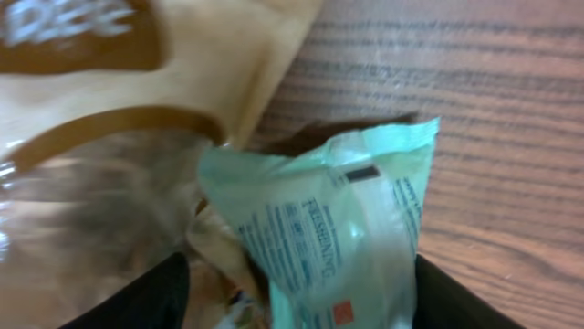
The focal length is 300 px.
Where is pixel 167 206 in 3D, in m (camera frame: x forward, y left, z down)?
(0.115, 0.049, 0.016)

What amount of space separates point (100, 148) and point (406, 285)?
109 mm

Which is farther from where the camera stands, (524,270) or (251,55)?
(524,270)

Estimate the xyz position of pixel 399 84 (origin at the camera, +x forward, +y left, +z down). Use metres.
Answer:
(0.112, -0.040, -0.031)

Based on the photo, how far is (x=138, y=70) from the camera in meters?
0.100

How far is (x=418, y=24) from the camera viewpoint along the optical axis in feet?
0.348

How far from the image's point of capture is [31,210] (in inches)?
4.17

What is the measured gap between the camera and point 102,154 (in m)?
0.105

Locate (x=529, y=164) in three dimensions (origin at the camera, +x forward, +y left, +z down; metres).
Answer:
(0.120, -0.097, -0.001)

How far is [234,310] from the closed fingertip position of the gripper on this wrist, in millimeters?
37

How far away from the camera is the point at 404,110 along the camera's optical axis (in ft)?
0.377

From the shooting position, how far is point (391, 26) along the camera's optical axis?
0.106 meters

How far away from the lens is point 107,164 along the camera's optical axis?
0.106 metres

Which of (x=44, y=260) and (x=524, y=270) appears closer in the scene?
(x=44, y=260)

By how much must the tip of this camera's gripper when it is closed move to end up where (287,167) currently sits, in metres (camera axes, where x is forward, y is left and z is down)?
(0.005, 0.001, -0.033)

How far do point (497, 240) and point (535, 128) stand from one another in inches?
1.99

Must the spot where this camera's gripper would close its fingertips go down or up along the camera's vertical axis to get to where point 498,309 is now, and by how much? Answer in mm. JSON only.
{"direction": "down", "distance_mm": 35}

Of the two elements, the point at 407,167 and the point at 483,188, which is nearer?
the point at 407,167

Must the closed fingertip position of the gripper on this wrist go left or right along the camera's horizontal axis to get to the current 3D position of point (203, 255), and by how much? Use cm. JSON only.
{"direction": "left", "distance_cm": 3.4}

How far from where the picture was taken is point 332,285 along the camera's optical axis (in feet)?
0.266

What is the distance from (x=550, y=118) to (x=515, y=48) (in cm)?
3.2

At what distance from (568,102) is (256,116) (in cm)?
12.0

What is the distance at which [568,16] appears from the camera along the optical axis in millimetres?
104

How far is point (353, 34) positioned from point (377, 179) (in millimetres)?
55

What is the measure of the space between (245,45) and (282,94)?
0.022m
